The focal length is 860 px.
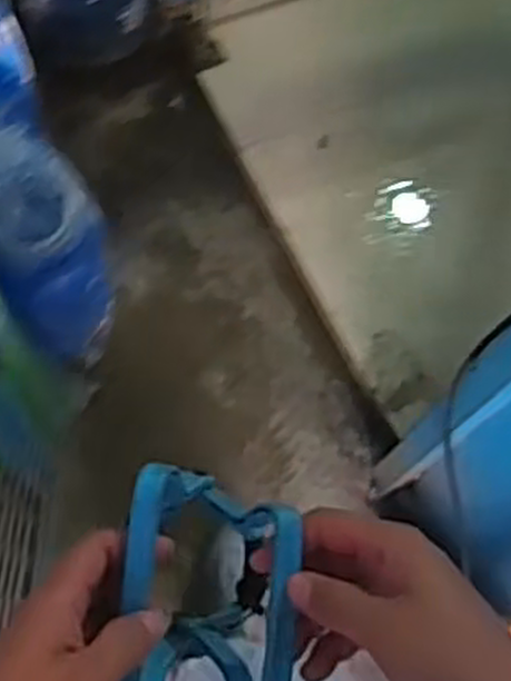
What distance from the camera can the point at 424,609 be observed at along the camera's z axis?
424 mm

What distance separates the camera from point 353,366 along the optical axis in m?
1.491

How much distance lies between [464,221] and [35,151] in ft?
2.956

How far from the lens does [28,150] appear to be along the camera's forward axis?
1.134 m

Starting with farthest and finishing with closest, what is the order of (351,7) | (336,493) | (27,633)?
1. (351,7)
2. (336,493)
3. (27,633)

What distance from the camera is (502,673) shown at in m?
0.412

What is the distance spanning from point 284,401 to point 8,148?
64.2 centimetres

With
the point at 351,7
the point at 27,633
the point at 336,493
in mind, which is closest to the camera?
the point at 27,633

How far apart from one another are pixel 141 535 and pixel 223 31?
4.678 ft

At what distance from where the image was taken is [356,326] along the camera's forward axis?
5.038 ft

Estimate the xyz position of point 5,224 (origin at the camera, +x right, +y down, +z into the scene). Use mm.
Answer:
(-326, -151, 1090)

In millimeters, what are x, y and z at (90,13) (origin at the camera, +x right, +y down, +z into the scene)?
(-304, -610, 1519)

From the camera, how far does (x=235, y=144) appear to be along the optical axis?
1.618 meters

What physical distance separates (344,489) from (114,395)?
39.7cm

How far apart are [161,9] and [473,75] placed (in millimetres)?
628

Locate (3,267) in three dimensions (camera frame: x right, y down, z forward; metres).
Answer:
(-0.325, -0.093, 1.088)

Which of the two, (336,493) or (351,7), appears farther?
(351,7)

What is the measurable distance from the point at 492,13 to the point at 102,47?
77.1 centimetres

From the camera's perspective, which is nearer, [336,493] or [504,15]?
[336,493]

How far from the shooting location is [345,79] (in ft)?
5.395

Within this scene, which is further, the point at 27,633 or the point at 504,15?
the point at 504,15

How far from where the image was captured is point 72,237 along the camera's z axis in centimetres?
112.7

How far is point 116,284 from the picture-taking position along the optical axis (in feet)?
5.002
